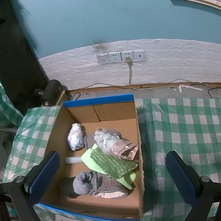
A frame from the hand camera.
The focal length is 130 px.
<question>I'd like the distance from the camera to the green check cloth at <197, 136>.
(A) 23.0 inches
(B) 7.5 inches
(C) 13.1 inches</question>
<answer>C</answer>
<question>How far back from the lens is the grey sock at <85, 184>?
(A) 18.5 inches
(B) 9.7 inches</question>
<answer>B</answer>
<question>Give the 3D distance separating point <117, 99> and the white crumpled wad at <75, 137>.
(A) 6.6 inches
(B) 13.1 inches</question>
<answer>A</answer>
